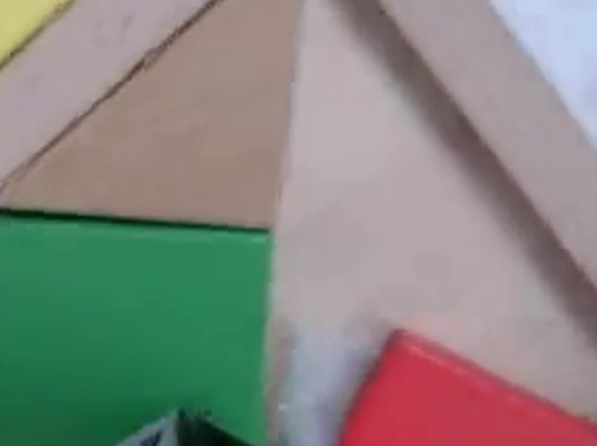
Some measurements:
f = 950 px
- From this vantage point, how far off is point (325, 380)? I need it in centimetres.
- About 12.4 cm.
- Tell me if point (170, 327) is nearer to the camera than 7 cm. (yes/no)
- no
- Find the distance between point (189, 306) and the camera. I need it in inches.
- Roughly 4.5 in from the viewpoint.
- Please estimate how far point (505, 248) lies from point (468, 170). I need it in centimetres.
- Roughly 1.1 cm in a straight line.
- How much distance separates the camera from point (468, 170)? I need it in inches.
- The camera is 4.5 in from point (468, 170).
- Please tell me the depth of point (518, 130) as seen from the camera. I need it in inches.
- That's 4.4 in.
